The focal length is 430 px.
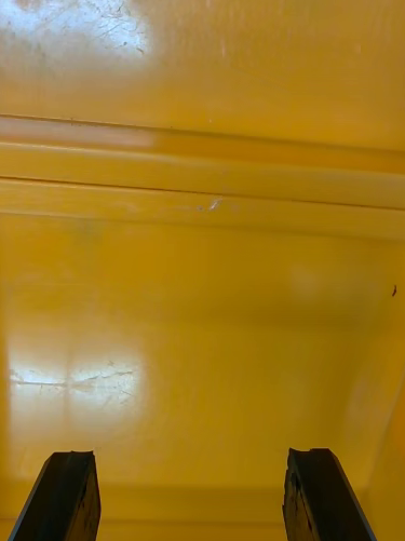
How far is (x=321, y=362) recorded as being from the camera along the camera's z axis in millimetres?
295

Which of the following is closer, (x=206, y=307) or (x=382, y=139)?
(x=382, y=139)

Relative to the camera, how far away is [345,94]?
23.0 cm

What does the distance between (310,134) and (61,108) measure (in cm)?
13.8

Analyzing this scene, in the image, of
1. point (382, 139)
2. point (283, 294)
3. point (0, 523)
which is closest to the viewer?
point (382, 139)

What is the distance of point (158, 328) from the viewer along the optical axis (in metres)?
0.278

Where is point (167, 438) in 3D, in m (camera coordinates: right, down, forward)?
(-0.026, 0.125, 0.315)

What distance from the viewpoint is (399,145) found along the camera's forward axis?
0.794 ft

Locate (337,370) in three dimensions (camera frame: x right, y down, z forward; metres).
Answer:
(0.094, 0.070, 0.299)

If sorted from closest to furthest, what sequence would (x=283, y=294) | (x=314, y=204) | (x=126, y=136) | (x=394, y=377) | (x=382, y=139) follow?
(x=314, y=204)
(x=126, y=136)
(x=382, y=139)
(x=283, y=294)
(x=394, y=377)

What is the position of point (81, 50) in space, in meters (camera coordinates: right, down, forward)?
(-0.063, -0.114, 0.215)

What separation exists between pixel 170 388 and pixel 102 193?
0.165 meters

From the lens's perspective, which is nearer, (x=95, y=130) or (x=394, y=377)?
(x=95, y=130)

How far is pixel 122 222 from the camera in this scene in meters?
0.250

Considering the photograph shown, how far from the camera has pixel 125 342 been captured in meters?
0.281

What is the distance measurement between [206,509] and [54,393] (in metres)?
0.159

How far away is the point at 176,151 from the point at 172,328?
0.429 feet

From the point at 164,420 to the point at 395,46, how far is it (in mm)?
275

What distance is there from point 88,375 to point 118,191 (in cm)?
15.8

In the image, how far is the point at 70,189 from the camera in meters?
0.178

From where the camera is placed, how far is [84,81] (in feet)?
0.724

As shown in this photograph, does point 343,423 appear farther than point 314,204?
Yes

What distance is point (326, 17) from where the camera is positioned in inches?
8.47
